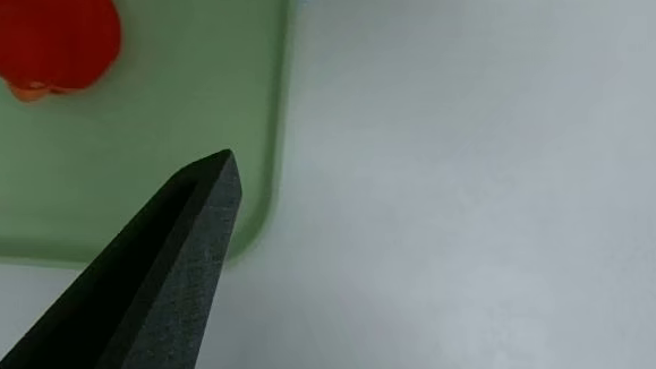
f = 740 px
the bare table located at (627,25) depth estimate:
292 millimetres
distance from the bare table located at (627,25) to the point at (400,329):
159 millimetres
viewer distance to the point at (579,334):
306 millimetres
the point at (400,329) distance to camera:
307 millimetres
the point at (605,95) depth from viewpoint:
295 millimetres
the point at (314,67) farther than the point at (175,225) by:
193 millimetres
